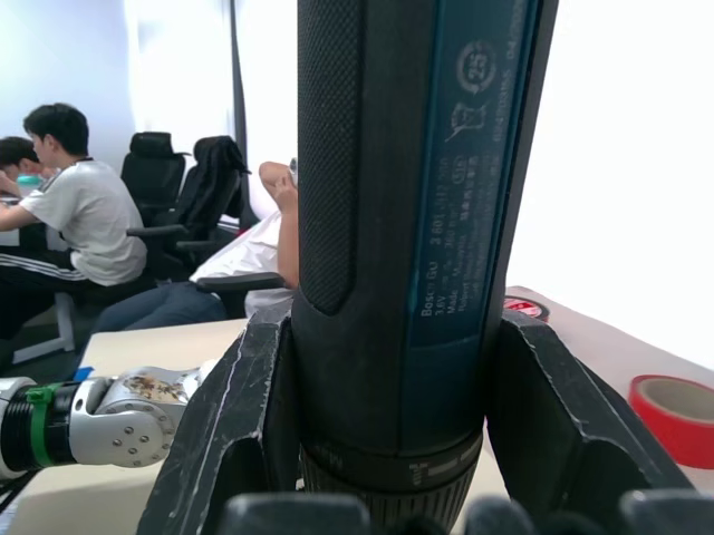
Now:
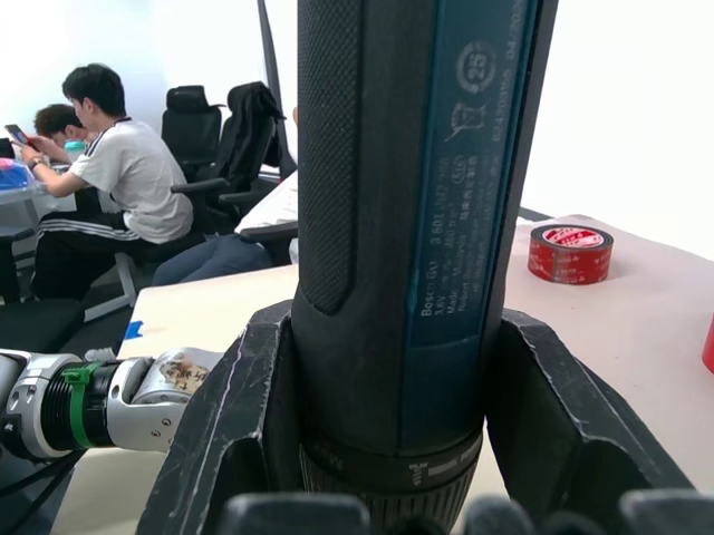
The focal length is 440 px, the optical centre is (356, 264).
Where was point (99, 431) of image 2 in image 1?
moved
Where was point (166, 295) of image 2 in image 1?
[118, 342]
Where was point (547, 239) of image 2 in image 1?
hidden
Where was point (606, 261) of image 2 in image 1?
hidden
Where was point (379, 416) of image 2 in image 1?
on the gripper
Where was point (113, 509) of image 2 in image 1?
out of view
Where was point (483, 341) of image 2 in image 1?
on the gripper
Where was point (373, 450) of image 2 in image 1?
on the gripper
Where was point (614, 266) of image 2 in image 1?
hidden
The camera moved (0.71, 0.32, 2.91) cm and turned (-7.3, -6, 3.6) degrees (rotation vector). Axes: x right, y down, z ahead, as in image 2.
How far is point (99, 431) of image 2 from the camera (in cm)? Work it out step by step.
In image 1: it moved, so can't triangulate
Depth by eye ≈ 27.4 cm
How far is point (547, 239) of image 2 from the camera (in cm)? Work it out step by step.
In image 1: hidden, so can't triangulate
Depth by eye ≈ 58.2 cm
